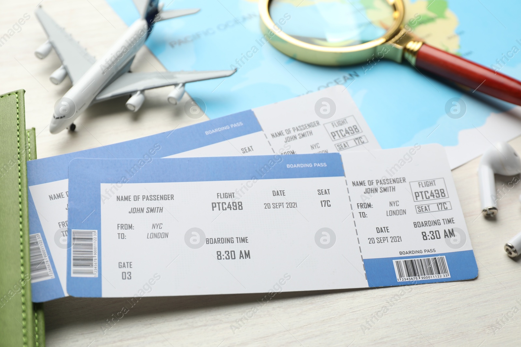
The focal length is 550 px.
The airplane fuselage is it farther from camera than the ticket barcode at 421,268? Write 1 for yes and 0 for no.

1

What margin of depth does the surface at 304,36 have over the surface at 373,206?

2.4 in

the airplane wing at 155,81 further than 6.2 in from cam
Write 1 for yes and 0 for no.

1

Looking at this photo, what's the depth of the airline ticket at 267,222?

10.1 in

Roughly how far is the airline ticket at 267,222 from the airplane wing at 155,81 in the actual scene?

4.3 in

